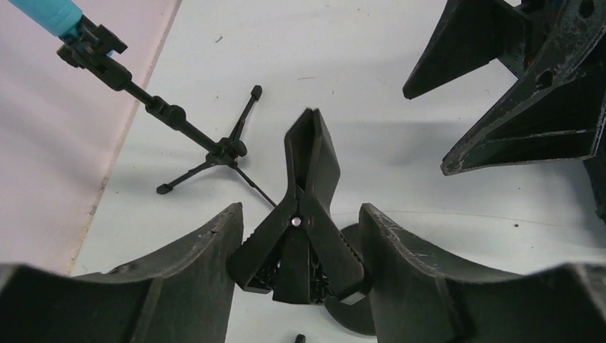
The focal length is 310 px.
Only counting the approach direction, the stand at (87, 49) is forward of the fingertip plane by 0.143 metres.
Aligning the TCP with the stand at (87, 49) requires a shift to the left.
